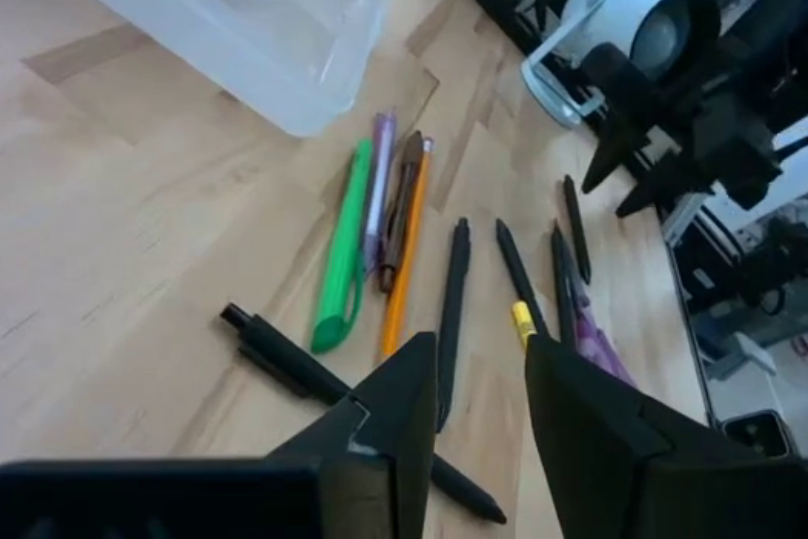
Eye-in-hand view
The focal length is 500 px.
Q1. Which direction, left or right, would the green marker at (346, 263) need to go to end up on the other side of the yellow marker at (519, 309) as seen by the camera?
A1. right

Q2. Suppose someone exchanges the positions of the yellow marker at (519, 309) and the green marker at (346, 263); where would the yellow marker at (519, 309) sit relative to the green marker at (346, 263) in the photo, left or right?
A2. left

